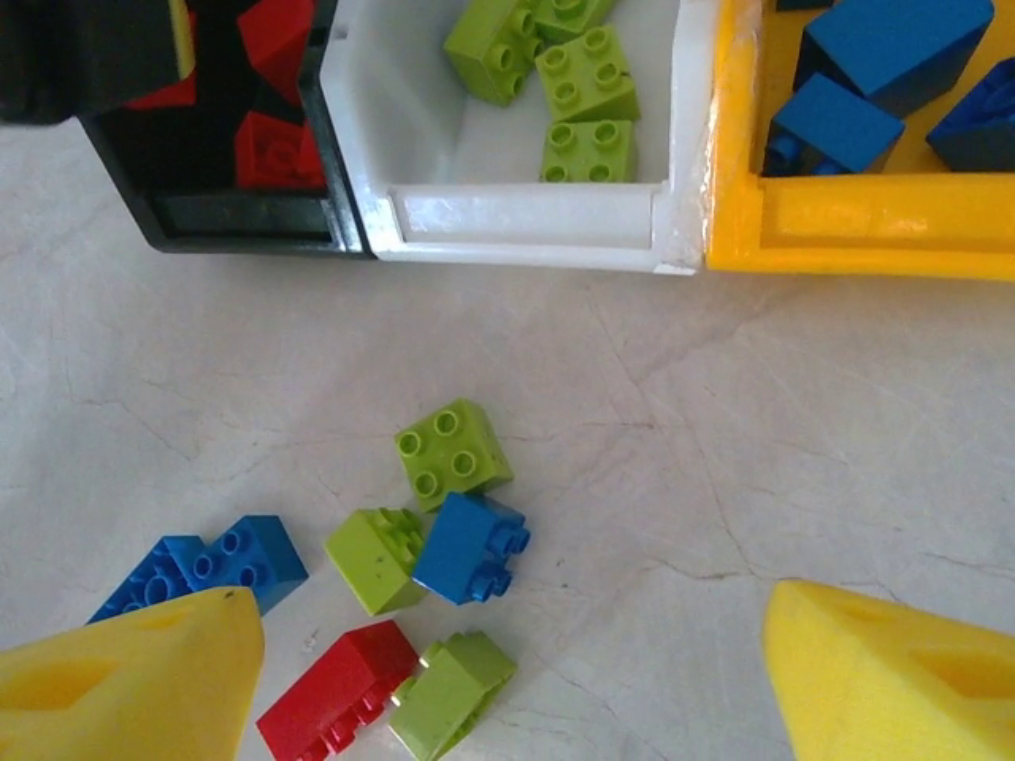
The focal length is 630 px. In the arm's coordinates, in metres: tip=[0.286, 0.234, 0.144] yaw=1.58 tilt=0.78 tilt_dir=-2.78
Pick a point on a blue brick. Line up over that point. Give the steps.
Blue brick: pixel (478, 531)
Spot straight below the gripper: (633, 579)
Gap right in the image ≈ -0.044 m
Gap up in the image ≈ 0.016 m
Image right, in the arm's axes = (cos(yaw), sin(yaw)) = (cos(1.58), sin(1.58)) = (-0.009, 1.000)
Image up, in the arm's axes = (-sin(yaw), cos(yaw)) = (-1.000, -0.009)
Move = gap right · image right + gap up · image up = -0.044 · (-0.009, 1.000) + 0.016 · (-1.000, -0.009) = (-0.016, -0.044) m
Target = tip + move = (0.286, 0.234) + (-0.016, -0.044) = (0.270, 0.190) m
Distance to move = √((-0.016)² + (-0.044)²) = 0.047 m
Lined up before the move (within 0.02 m)? 0.047 ≥ 0.02, so no
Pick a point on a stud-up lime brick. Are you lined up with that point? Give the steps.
Stud-up lime brick: pixel (449, 452)
Spot straight below the gripper: (633, 579)
Gap right in the image ≈ -0.059 m
Gap up in the image ≈ 0.044 m
Image right, in the arm's axes = (cos(yaw), sin(yaw)) = (cos(1.58), sin(1.58)) = (-0.009, 1.000)
Image up, in the arm's axes = (-sin(yaw), cos(yaw)) = (-1.000, -0.009)
Move = gap right · image right + gap up · image up = -0.059 · (-0.009, 1.000) + 0.044 · (-1.000, -0.009) = (-0.043, -0.059) m
Target = tip + move = (0.286, 0.234) + (-0.043, -0.059) = (0.243, 0.175) m
Distance to move = √((-0.043)² + (-0.059)²) = 0.073 m
Lined up (within 0.02 m)? 0.073 ≥ 0.02, so no
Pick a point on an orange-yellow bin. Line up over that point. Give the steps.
Orange-yellow bin: pixel (914, 217)
Spot straight below the gripper: (633, 579)
Gap right in the image ≈ 0.088 m
Gap up in the image ≈ 0.095 m
Image right, in the arm's axes = (cos(yaw), sin(yaw)) = (cos(1.58), sin(1.58)) = (-0.009, 1.000)
Image up, in the arm's axes = (-sin(yaw), cos(yaw)) = (-1.000, -0.009)
Move = gap right · image right + gap up · image up = 0.088 · (-0.009, 1.000) + 0.095 · (-1.000, -0.009) = (-0.096, 0.087) m
Target = tip + move = (0.286, 0.234) + (-0.096, 0.087) = (0.190, 0.321) m
Distance to move = √((-0.096)² + 0.087²) = 0.130 m
Lined up before the move (within 0.02 m)? 0.130 ≥ 0.02, so no
